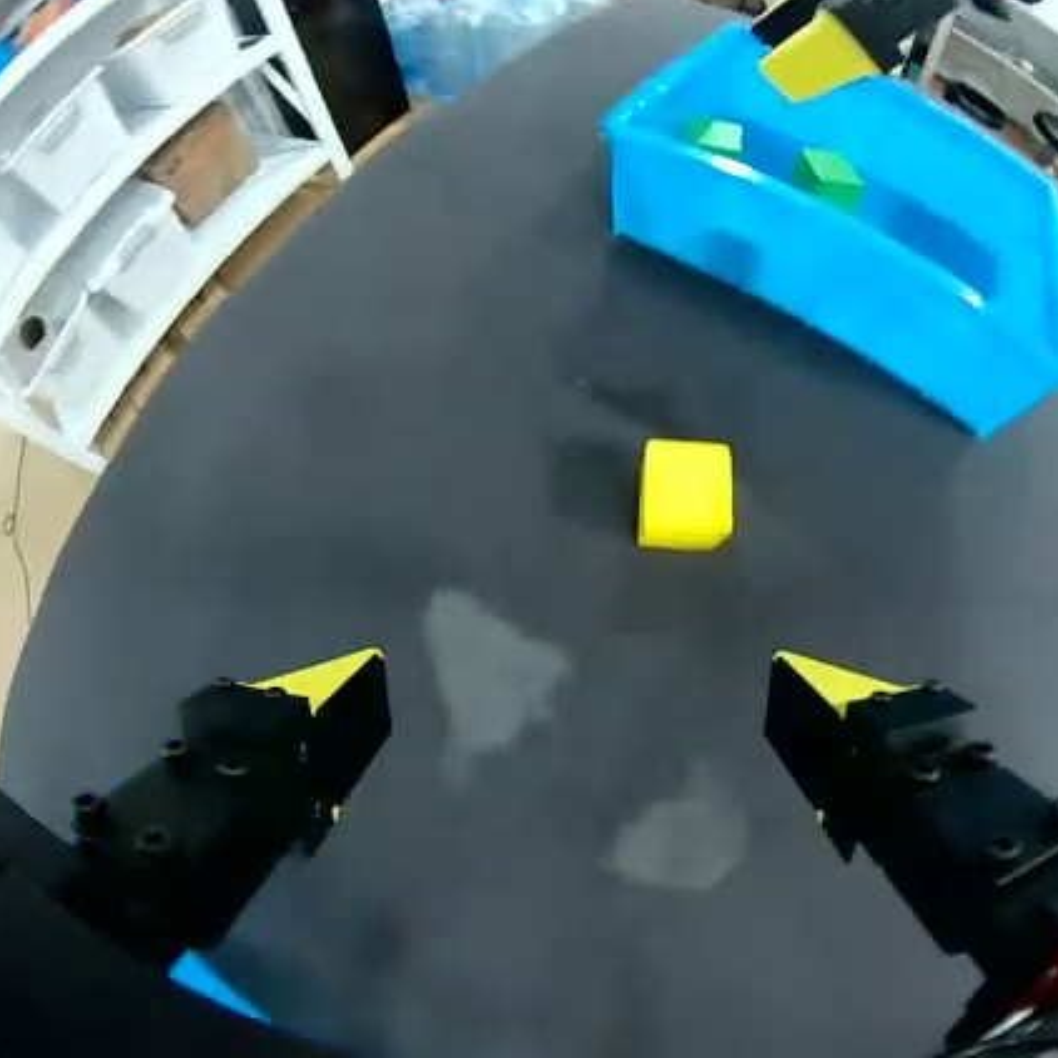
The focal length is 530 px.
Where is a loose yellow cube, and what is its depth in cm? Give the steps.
Location: (683, 495)
Edges: (640, 495), (733, 495)
Apparent size = 733 − 640 = 93 px
Physical size ≈ 3.2 cm
Depth = focal length × physical size / apparent size = 530 × 3.2 / 93 = 18.2 cm
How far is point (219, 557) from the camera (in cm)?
20.3
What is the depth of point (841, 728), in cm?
7.6
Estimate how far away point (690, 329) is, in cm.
23.5
